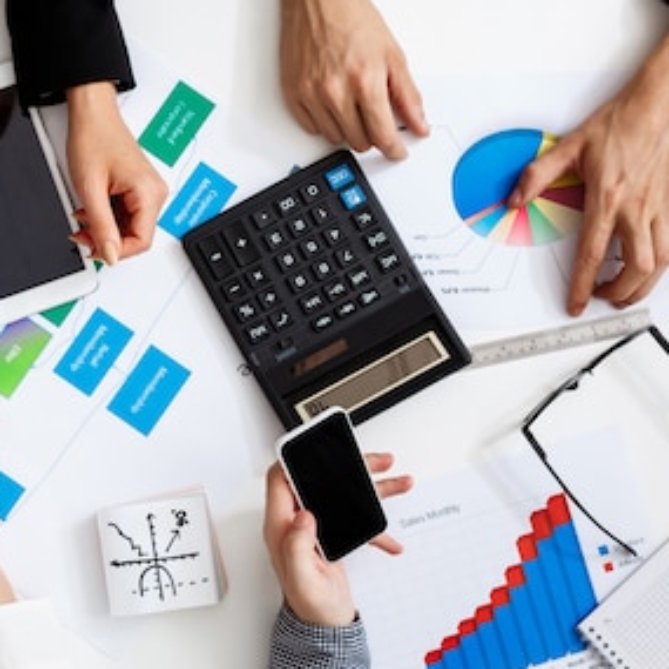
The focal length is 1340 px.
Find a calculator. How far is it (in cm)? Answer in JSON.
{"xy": [325, 294], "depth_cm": 108.5}
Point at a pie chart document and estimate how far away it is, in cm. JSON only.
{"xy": [538, 233], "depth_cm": 111.2}
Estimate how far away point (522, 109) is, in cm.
111.6
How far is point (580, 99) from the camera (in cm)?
112.0
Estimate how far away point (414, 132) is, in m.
1.106
